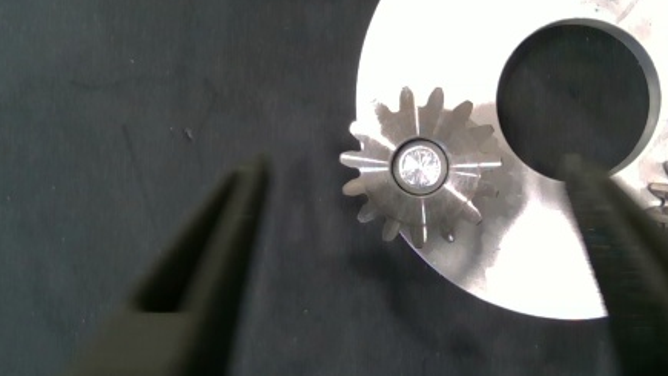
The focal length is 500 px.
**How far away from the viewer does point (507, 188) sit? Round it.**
Approx. 16 centimeters.

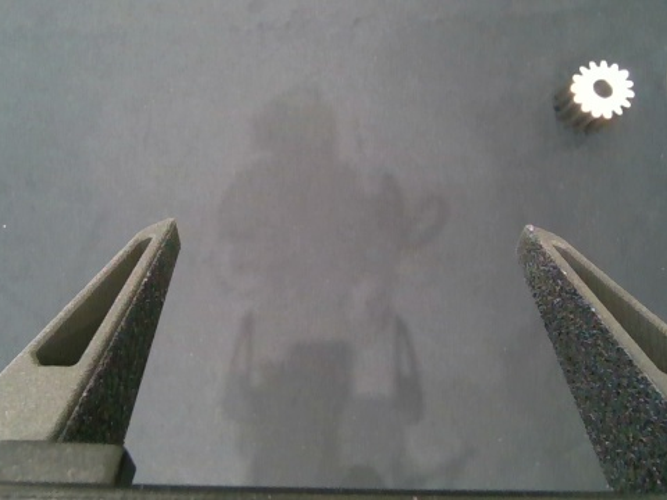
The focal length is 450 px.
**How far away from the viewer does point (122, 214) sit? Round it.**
Approx. 31 centimeters.

